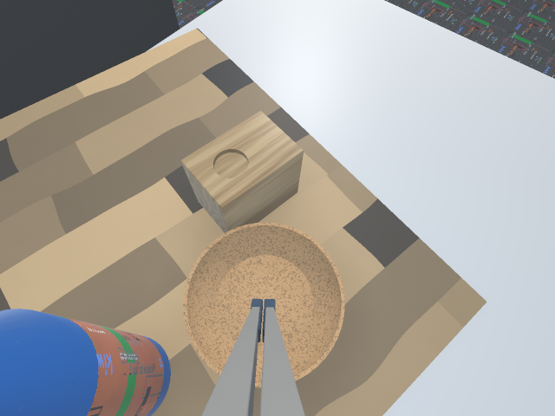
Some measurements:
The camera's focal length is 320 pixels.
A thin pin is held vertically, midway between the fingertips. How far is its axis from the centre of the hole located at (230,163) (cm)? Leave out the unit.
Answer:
9.2
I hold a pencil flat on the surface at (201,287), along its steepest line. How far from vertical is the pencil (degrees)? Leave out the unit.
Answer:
37
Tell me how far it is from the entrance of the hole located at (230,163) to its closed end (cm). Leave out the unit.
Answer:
0.4
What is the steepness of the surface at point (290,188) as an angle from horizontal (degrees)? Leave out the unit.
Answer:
90
